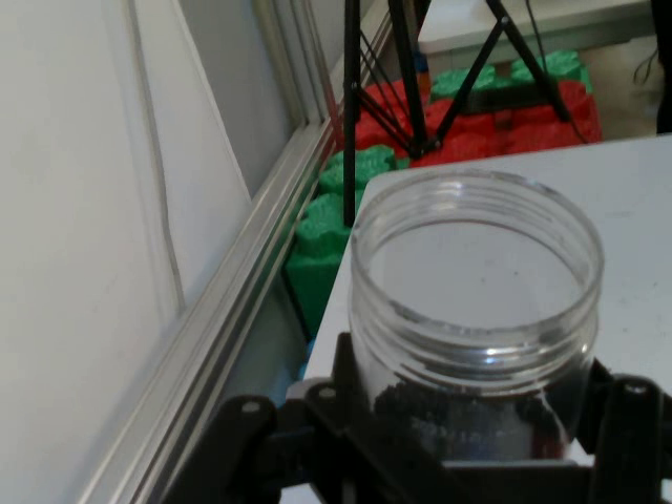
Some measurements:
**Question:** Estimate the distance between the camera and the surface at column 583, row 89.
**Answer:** It's about 103.3 centimetres away.

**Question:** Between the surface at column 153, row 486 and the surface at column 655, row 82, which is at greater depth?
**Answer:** The surface at column 655, row 82 is further.

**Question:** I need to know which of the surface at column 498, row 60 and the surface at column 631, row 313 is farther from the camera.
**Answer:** I think the surface at column 498, row 60.

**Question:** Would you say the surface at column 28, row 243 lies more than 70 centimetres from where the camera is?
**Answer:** nope

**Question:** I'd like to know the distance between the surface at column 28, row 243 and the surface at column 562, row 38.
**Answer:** ~103.1 centimetres

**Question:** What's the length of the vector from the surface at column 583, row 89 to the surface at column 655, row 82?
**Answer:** I get 118.0 centimetres.

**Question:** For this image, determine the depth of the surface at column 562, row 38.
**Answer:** I'd estimate 121.0 centimetres.

